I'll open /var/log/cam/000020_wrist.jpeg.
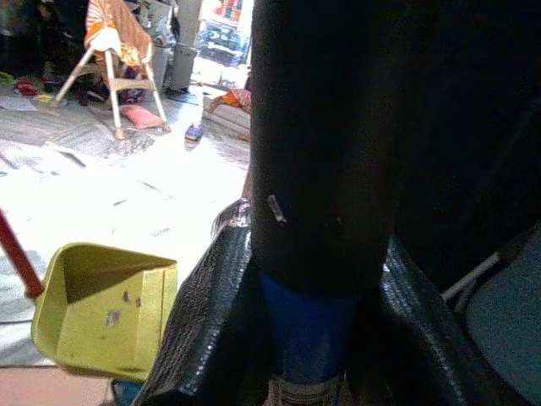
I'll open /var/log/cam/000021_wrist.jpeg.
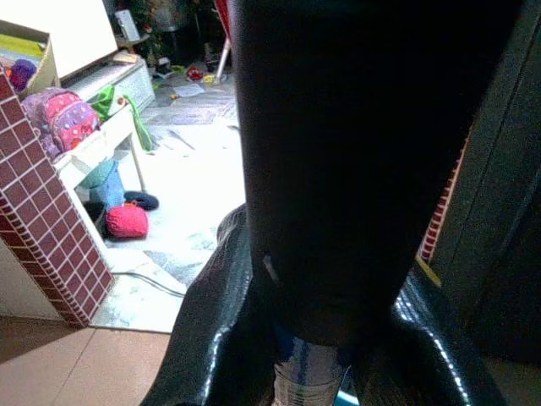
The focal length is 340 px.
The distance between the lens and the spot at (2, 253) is 84 cm.
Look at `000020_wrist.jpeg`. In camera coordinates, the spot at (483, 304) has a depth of 81 cm.
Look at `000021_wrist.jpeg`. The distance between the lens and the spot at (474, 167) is 56 cm.
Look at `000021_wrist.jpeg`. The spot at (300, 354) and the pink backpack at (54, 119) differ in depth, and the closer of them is the spot at (300, 354).
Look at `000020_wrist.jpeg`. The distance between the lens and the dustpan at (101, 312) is 73 cm.
